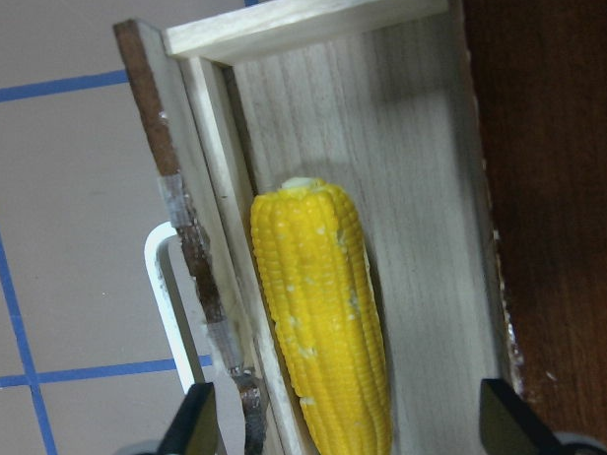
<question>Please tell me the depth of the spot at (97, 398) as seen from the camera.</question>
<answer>41.1 centimeters</answer>
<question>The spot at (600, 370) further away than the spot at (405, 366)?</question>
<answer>No</answer>
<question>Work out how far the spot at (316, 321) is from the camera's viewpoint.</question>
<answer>20.6 centimeters</answer>
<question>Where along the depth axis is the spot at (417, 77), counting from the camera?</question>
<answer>23.3 centimeters</answer>
